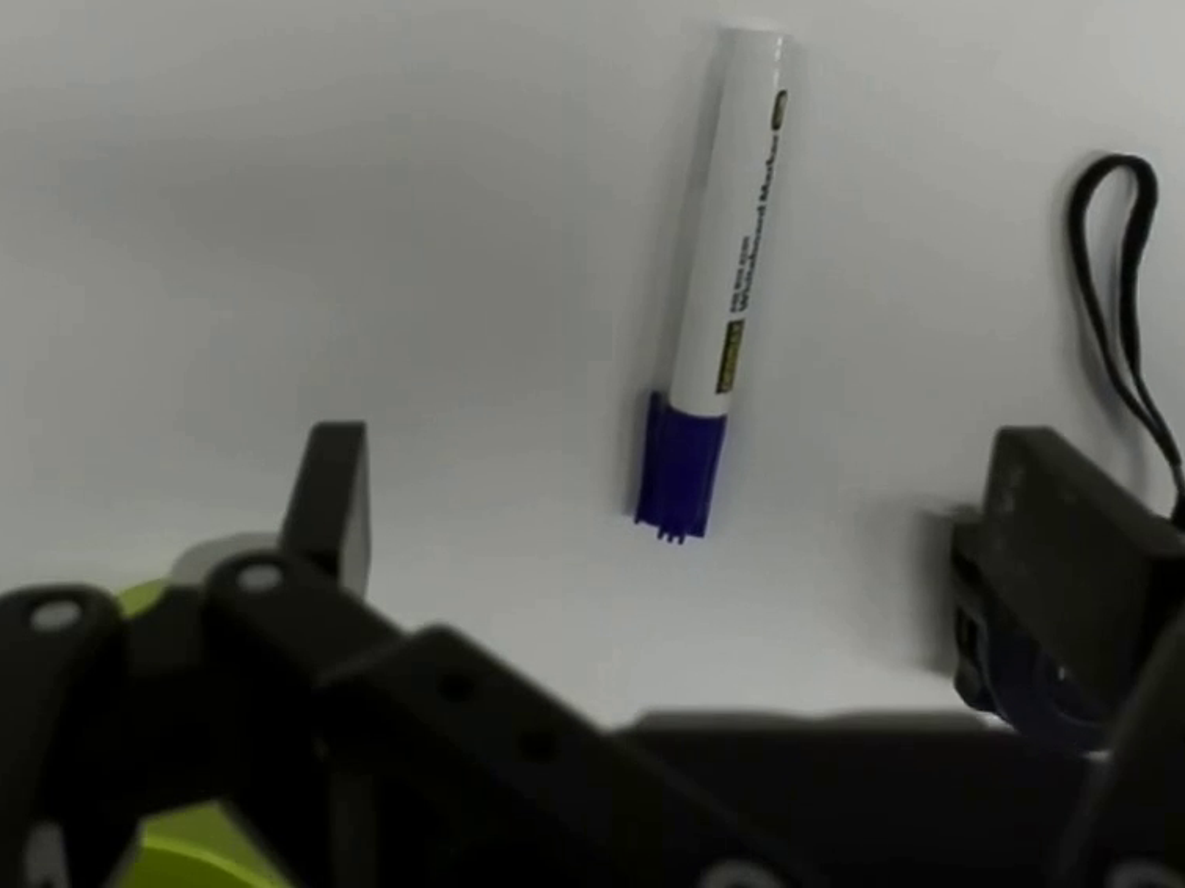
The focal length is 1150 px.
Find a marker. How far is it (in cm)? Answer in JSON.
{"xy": [688, 407], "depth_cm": 29.2}
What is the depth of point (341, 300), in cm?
29.2
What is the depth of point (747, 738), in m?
0.10
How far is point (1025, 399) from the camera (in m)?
0.31
